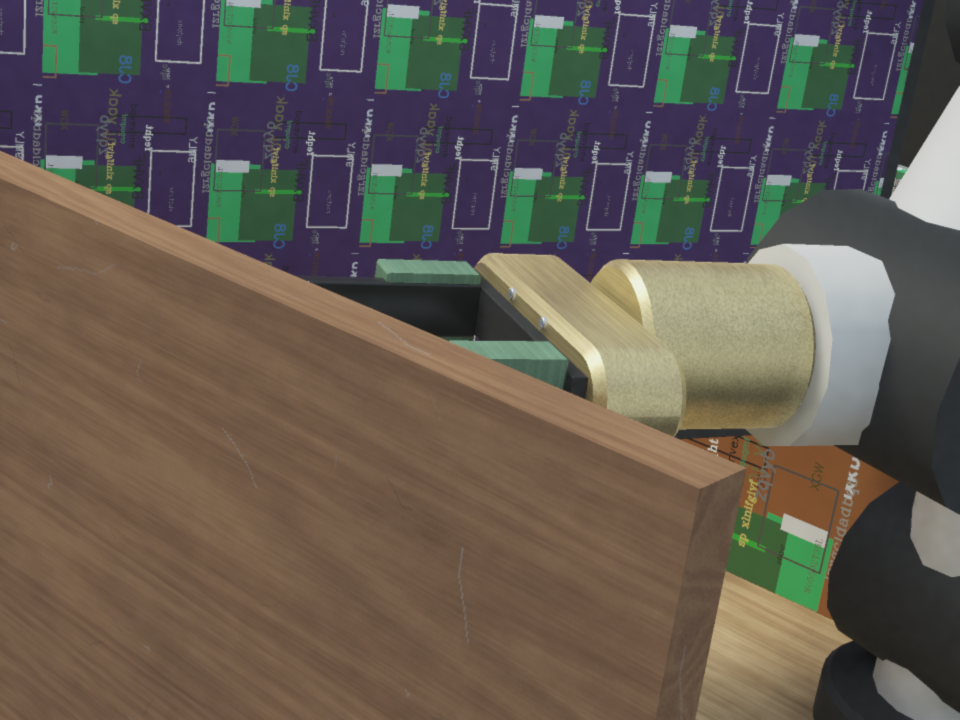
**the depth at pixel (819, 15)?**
0.835 meters

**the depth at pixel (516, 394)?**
0.373 meters

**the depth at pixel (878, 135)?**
0.882 meters

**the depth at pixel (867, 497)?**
0.989 meters

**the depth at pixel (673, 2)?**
0.796 meters

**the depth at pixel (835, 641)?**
0.998 meters

